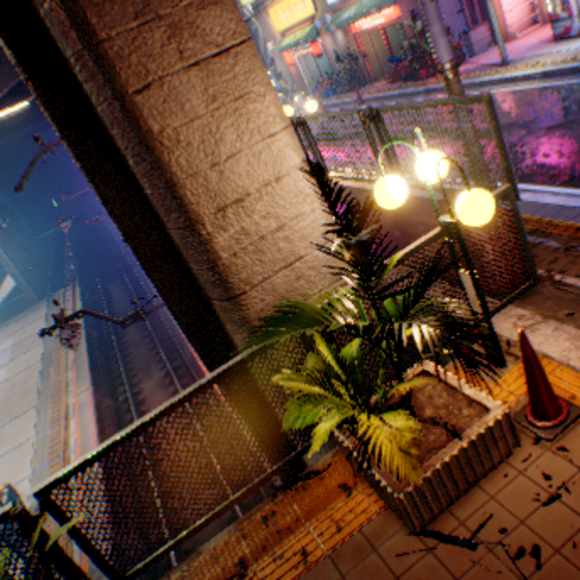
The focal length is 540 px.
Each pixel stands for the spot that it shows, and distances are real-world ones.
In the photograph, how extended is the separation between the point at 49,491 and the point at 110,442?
529 millimetres

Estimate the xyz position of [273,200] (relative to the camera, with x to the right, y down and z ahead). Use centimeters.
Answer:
(-14, -85, 507)

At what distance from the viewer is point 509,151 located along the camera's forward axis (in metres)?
10.7

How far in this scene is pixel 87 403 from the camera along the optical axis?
23.9m

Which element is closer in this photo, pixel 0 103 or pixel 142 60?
pixel 142 60

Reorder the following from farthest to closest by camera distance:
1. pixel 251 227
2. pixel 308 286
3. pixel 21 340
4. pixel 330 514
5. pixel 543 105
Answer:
pixel 21 340 > pixel 543 105 > pixel 308 286 > pixel 251 227 > pixel 330 514

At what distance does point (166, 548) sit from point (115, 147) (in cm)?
359

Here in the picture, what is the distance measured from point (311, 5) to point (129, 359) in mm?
20347

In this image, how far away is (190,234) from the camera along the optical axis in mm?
4926

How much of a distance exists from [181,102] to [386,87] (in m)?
21.0

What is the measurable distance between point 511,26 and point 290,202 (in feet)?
65.1

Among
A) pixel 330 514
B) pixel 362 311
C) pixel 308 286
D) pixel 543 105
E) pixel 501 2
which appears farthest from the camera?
pixel 501 2

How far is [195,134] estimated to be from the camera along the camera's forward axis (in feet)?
15.3

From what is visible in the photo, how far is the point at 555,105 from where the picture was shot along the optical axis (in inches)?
469

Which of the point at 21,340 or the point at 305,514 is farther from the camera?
the point at 21,340

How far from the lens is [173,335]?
28.8m

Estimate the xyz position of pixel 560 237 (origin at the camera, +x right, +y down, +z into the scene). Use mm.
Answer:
(3475, -681, 6636)

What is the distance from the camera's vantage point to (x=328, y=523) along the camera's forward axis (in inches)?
168

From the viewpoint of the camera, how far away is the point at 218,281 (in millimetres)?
5117

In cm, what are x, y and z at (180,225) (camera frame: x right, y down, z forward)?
(-96, -58, 492)

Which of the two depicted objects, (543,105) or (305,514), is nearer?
(305,514)

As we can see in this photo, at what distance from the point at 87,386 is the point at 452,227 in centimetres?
2413

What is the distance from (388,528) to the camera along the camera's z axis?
3.99 meters
